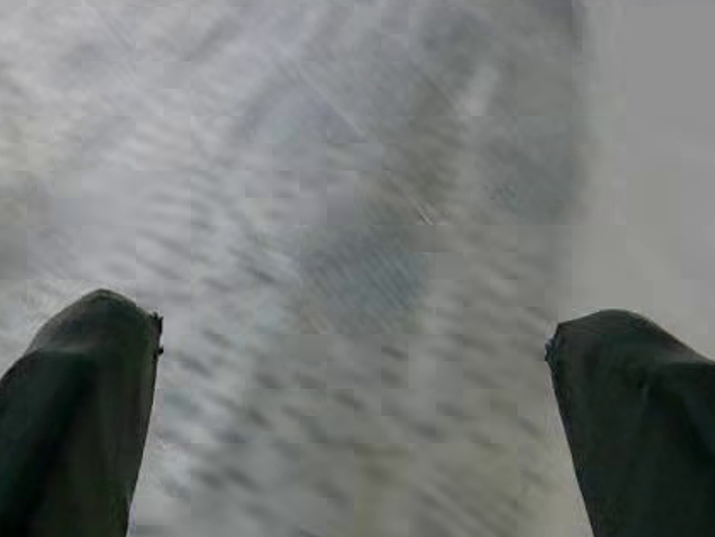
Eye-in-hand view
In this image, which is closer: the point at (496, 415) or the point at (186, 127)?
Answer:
The point at (496, 415)
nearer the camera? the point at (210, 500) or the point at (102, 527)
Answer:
The point at (102, 527)
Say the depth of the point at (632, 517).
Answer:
Approx. 8.2 cm
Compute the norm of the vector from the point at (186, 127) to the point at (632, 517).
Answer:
Approx. 37.5 cm
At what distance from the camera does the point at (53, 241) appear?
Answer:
Approx. 32.5 cm
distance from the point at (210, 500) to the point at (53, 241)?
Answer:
Approx. 16.1 cm
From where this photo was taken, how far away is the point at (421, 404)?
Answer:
Approx. 28.3 cm
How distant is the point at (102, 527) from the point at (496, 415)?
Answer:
Approx. 22.8 cm
